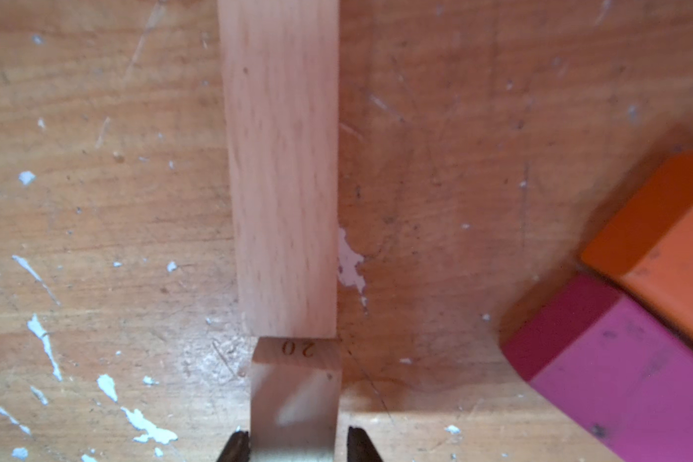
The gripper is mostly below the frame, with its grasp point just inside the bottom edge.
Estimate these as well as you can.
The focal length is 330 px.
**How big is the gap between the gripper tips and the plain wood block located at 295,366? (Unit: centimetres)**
roughly 3.2 centimetres

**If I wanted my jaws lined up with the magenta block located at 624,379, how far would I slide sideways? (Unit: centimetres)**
For the magenta block located at 624,379: 7.9 centimetres right.

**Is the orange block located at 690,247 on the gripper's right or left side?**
Confirmed: right.

